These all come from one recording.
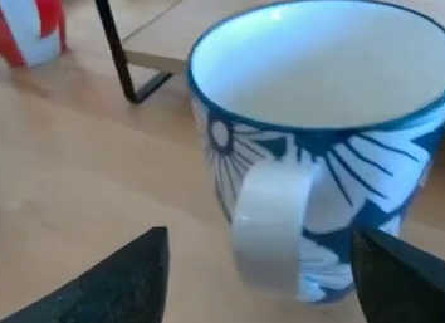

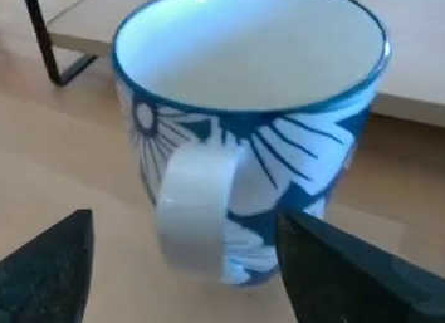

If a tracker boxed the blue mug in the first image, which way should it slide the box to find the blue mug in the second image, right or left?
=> left
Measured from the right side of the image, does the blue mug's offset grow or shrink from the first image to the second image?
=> grow
